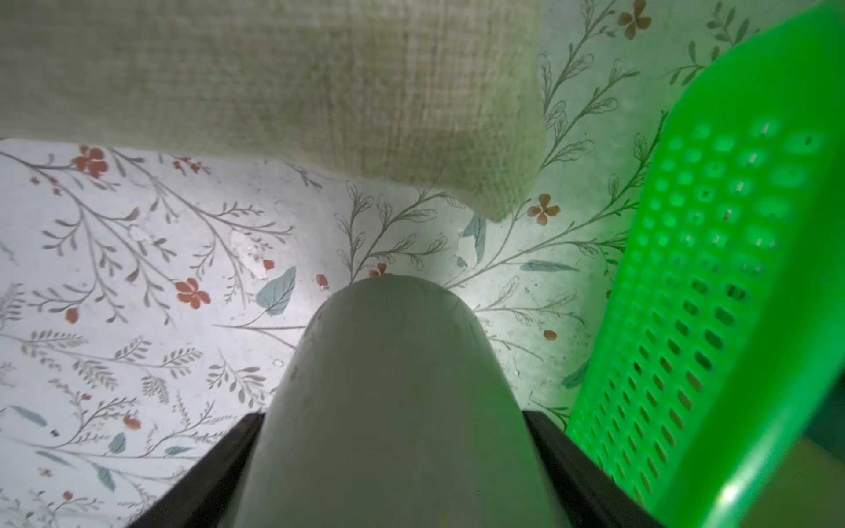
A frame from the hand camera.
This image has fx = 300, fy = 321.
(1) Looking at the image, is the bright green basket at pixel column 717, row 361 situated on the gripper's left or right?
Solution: right
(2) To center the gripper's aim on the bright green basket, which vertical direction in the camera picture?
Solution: up
